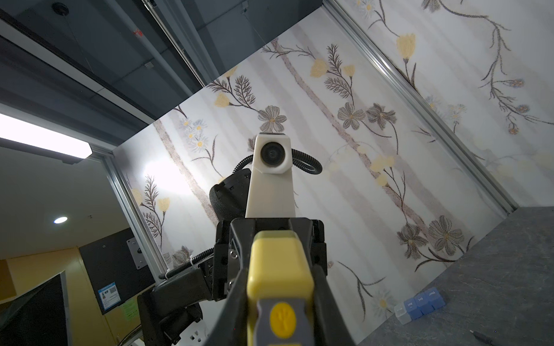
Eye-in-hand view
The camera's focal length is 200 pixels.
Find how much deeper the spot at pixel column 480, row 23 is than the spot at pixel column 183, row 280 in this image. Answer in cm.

12.8

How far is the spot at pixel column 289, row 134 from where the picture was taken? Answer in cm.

73.6

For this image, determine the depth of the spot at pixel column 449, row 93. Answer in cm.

61.9

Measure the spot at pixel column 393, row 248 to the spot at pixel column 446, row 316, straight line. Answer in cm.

22.0

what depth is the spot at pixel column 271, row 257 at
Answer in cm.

8.0

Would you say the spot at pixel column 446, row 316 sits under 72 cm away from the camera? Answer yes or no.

Yes.

